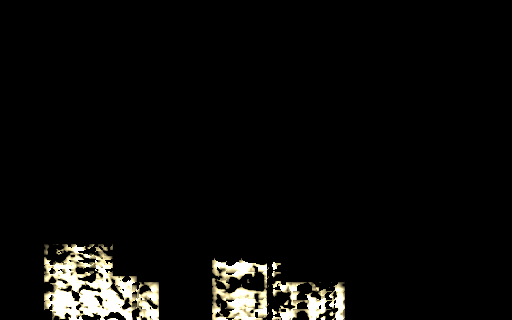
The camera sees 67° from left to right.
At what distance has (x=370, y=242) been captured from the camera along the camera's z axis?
1.069 metres

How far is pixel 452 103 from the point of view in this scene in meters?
0.962

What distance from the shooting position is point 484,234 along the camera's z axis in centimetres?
103.8

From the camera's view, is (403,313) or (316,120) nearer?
(316,120)

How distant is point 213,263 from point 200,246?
0.064 meters

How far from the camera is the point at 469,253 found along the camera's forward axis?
1055 millimetres

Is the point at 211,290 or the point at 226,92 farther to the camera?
the point at 211,290

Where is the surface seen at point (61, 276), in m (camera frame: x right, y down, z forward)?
(-0.587, 0.352, 1.170)

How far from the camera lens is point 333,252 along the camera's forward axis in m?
1.084

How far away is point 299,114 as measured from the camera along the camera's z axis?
3.270 ft

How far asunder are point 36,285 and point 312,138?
0.946m

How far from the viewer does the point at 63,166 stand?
1082mm

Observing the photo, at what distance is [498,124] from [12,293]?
146.6 centimetres

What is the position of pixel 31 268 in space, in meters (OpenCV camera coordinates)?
(-0.679, 0.328, 1.171)

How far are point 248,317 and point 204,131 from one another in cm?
57.2

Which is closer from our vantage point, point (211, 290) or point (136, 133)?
point (136, 133)

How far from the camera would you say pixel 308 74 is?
38.21 inches

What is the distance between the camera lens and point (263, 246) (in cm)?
109.6

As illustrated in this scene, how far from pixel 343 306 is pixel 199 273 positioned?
16.89 inches

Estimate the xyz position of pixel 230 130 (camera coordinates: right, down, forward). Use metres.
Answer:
(-0.067, -0.078, 1.021)

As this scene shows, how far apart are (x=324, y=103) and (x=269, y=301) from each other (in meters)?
0.595
